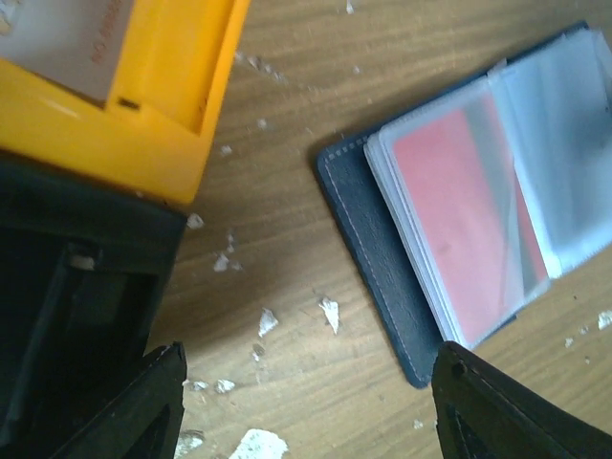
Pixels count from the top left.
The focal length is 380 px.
in the picture how much farther away the spot at pixel (576, 119) is than the spot at pixel (253, 94)
[m]
~0.041 meters.
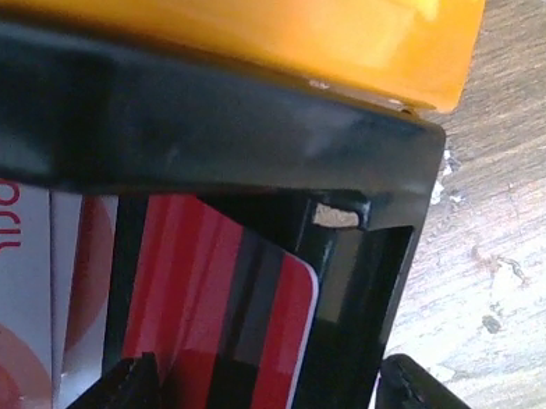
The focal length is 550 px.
in the picture how much farther away the spot at pixel (418, 303) is than the spot at pixel (439, 105)
[m]
~0.051 meters.
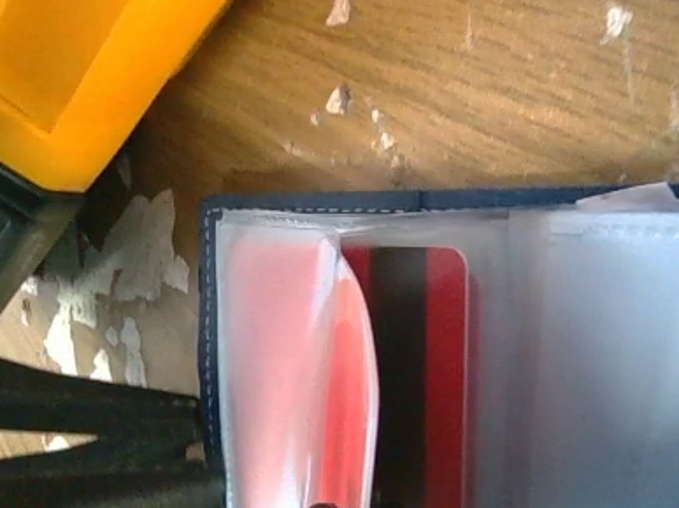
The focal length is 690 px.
in the picture how much farther away the spot at pixel (372, 160) is than the spot at pixel (641, 146)
[m]
~0.034 meters.
